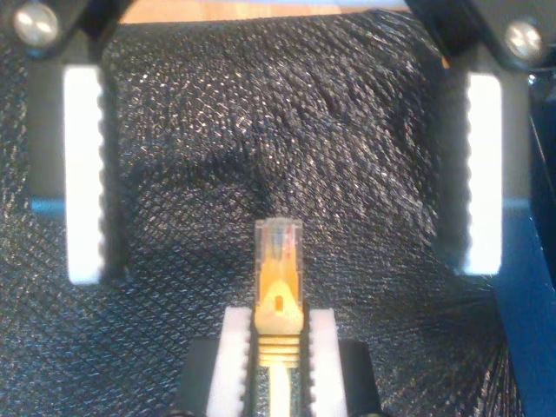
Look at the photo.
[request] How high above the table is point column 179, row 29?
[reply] Approximately 0.0 inches
